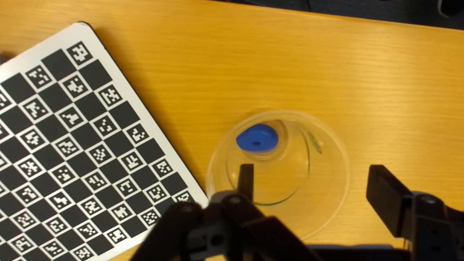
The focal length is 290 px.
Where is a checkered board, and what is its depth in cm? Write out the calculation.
Pixel: (95, 176)
Edges: (3, 64), (113, 256)
Apparent size = sqrt((113 - 3)**2 + (256 - 64)**2) = 221 px
Actual size ~ 20.3 cm
Distance from the camera = focal length * actual size / apparent size = 290 * 20.3 / 221 = 26.6 cm
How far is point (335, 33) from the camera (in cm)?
27.3
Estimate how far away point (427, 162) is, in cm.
31.7
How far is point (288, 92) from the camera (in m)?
0.284
